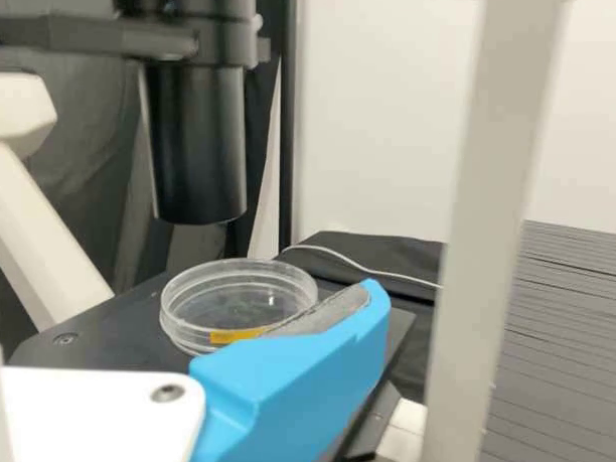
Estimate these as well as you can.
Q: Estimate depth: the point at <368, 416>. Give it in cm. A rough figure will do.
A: 20 cm
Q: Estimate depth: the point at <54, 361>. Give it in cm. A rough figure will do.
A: 22 cm
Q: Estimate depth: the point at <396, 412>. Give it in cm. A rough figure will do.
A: 21 cm
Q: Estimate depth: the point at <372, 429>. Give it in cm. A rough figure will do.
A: 20 cm
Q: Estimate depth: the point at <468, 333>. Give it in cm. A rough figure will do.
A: 15 cm
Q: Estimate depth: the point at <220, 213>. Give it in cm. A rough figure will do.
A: 20 cm
